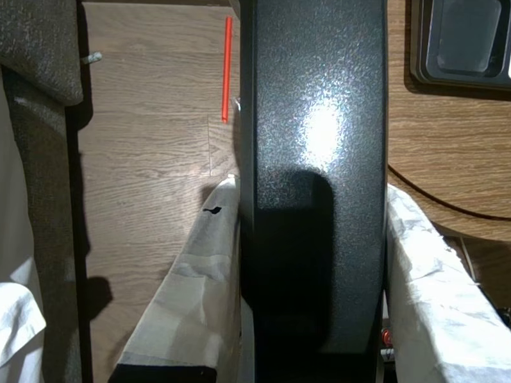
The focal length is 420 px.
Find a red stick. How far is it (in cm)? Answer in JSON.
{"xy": [227, 33], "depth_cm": 92.3}
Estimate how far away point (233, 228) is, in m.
0.115
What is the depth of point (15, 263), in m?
0.483
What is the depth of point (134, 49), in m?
0.888
